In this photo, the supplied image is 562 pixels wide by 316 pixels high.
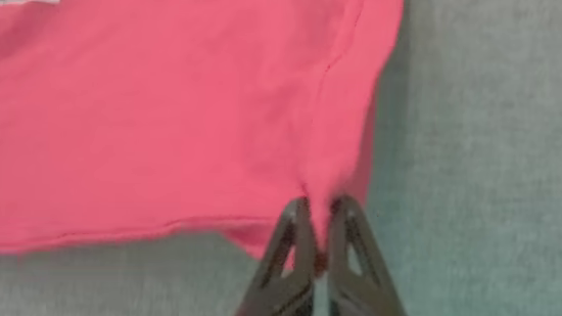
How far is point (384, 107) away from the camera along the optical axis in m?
0.183

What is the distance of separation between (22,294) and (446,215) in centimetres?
15.8

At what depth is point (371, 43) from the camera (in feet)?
0.550

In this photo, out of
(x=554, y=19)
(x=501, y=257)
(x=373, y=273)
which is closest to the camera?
(x=373, y=273)

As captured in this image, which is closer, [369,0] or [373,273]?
[373,273]

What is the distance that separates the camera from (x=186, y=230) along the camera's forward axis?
166 mm

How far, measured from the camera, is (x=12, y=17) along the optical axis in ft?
0.724

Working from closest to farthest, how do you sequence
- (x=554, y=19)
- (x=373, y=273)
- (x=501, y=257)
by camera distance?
(x=373, y=273) → (x=501, y=257) → (x=554, y=19)

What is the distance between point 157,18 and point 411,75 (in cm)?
10.3

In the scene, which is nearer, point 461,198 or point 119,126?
point 461,198

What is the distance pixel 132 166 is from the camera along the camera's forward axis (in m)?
0.183

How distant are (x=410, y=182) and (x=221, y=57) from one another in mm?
83

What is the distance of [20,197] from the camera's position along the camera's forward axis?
7.48 inches

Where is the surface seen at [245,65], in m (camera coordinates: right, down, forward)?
(-0.013, -0.033, 0.184)

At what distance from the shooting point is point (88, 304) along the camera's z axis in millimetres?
186

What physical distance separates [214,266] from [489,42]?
0.129m

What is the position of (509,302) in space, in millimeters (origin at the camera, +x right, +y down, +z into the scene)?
(71, 45, 152)

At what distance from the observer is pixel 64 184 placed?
0.187 m

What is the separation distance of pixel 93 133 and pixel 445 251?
5.27 inches

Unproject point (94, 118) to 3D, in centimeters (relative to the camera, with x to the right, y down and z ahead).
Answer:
(-7.1, -1.5, 19.6)

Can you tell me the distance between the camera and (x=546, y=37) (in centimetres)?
17.9

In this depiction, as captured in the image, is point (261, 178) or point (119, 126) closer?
point (261, 178)

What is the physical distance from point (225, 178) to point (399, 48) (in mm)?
83
